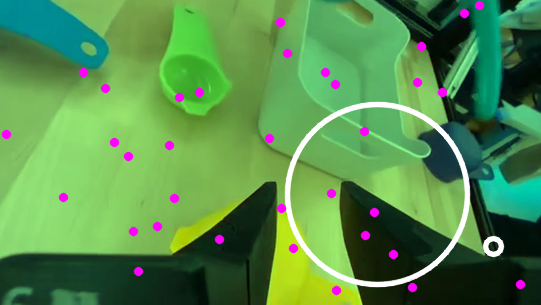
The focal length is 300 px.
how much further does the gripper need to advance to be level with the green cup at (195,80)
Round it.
16 centimetres.
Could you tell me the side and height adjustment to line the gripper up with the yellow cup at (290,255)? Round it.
Left 0 centimetres, then down 8 centimetres.
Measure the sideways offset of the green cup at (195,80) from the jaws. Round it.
Left 8 centimetres.
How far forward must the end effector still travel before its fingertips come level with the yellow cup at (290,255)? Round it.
5 centimetres.
